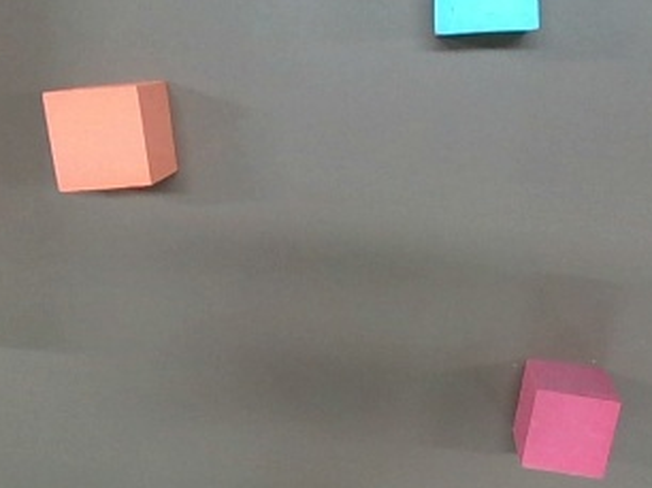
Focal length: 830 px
The block near column 113, row 139: how wide? 7.7 centimetres, roughly.
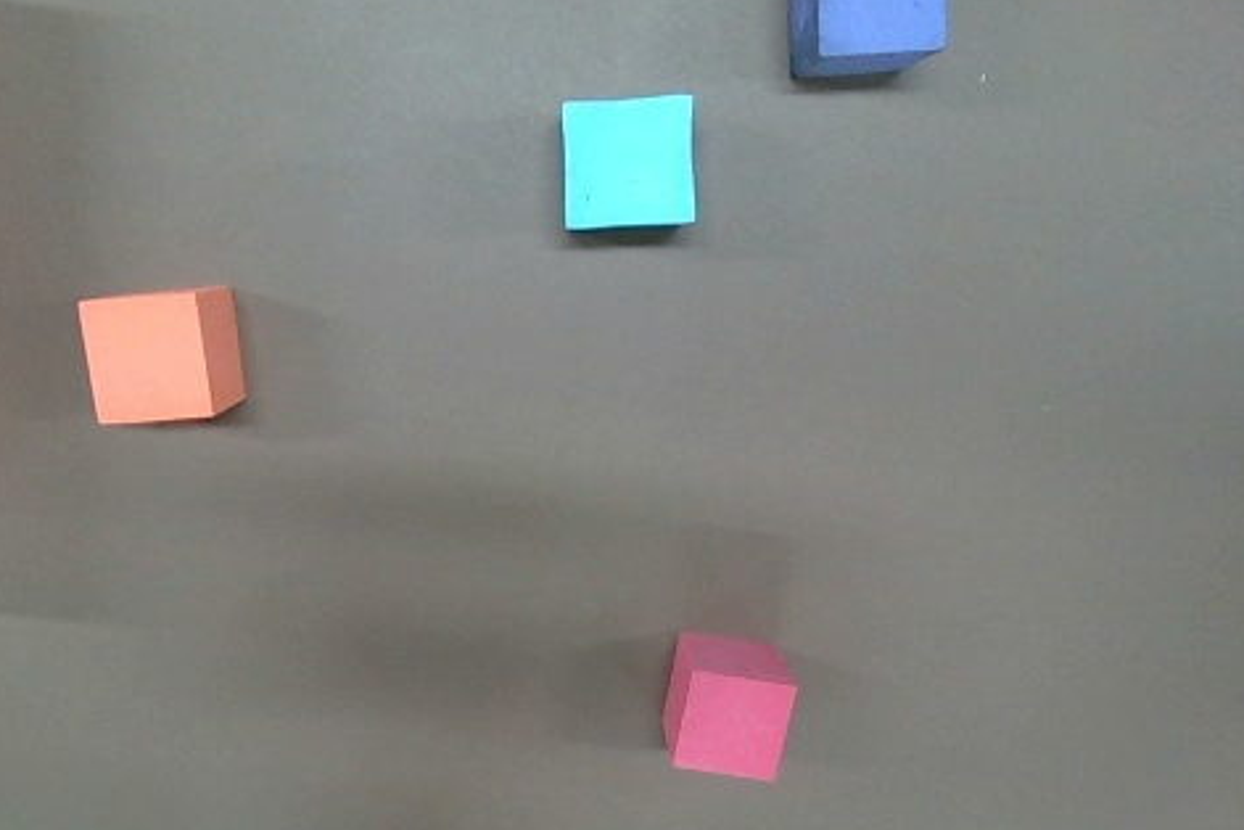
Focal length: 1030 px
The light sky-blue foam cube near column 624, row 146: how wide? 6.0 centimetres, roughly.
